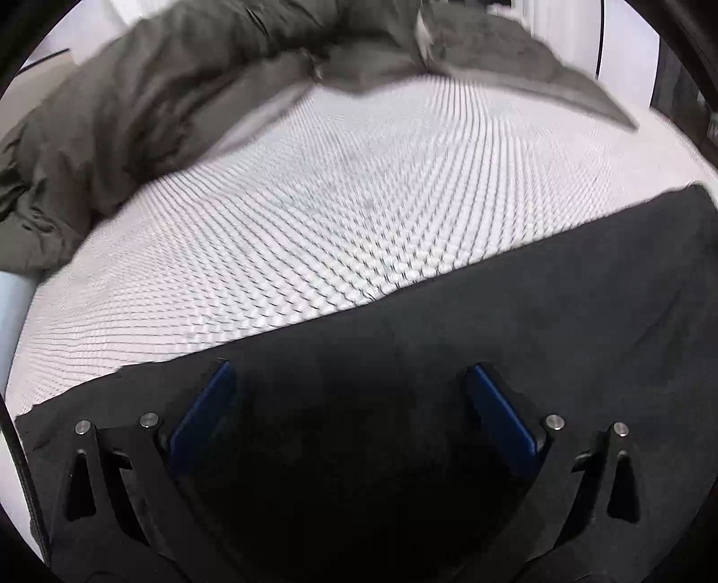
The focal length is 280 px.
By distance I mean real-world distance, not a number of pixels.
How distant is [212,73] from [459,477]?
0.56m

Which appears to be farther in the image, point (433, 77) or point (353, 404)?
point (433, 77)

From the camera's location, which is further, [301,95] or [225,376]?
[301,95]

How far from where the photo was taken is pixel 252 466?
0.10m

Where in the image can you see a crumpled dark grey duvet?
(157,90)

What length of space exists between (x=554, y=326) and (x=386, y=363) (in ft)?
0.32

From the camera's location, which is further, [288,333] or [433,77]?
[433,77]

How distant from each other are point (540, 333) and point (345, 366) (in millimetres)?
105

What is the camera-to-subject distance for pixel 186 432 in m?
0.07

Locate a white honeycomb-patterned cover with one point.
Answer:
[359, 189]

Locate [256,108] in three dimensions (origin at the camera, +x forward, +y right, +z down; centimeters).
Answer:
(38.4, -16.3, -30.5)

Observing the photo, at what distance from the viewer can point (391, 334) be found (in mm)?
135

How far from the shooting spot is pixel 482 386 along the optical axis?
0.320ft

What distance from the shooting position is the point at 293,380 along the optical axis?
0.12m

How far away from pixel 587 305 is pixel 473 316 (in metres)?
0.08

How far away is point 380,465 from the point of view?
9.6 centimetres

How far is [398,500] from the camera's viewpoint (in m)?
0.09

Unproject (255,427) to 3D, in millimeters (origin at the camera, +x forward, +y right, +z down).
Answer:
(110, -44, 64)

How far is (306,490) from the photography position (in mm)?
90
